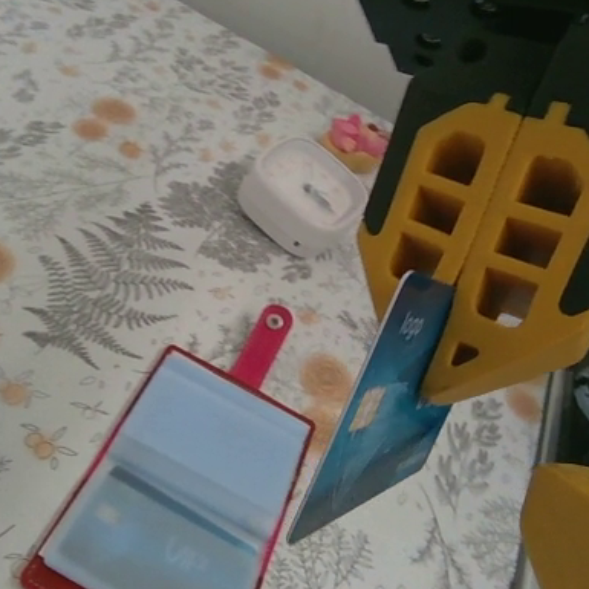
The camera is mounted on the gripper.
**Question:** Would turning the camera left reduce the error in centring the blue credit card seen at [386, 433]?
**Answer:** No.

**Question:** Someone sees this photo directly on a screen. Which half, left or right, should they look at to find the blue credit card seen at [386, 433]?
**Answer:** Right.

